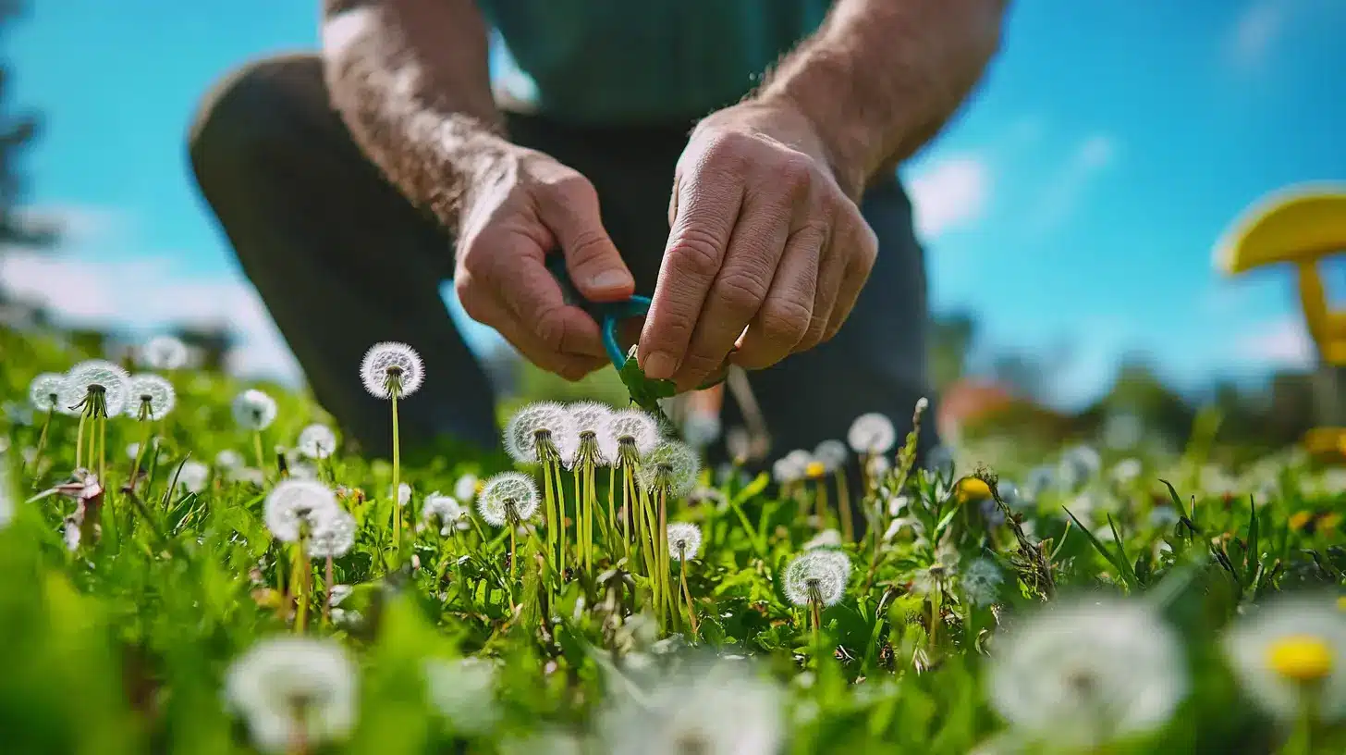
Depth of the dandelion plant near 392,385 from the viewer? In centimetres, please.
I'd say 71.6 cm.
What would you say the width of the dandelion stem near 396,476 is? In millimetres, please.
Approximately 4 mm.
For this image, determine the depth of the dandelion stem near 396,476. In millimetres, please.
691 mm.
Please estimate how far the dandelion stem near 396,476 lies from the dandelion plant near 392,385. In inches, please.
Somewhere around 2.3 in.
